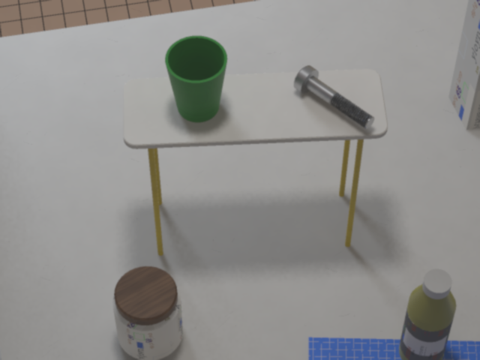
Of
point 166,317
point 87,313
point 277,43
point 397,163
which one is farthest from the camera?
point 277,43

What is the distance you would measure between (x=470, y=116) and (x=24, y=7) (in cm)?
136.3

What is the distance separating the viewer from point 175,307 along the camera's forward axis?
145.3cm

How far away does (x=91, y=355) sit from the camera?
4.945ft

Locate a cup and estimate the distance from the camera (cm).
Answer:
(196, 67), 140.9 cm

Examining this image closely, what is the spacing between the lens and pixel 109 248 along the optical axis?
159.3 cm

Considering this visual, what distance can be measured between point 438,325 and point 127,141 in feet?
1.285

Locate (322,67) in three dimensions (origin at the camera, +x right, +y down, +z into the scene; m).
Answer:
(0.113, -0.154, 1.764)

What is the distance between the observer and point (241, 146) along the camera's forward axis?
1685mm

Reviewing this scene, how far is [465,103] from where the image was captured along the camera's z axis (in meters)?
1.679

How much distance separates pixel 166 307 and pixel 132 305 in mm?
38

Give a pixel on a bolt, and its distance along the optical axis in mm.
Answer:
(330, 96), 1405 mm

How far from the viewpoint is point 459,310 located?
1542 millimetres

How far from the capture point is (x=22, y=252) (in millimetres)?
1590

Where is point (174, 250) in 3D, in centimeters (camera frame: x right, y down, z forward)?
(-8.1, 8.7, 159.1)

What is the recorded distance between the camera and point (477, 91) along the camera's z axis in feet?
5.372

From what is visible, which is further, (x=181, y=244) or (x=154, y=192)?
(x=181, y=244)

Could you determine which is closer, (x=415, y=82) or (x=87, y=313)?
(x=87, y=313)

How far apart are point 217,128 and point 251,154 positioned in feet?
0.899
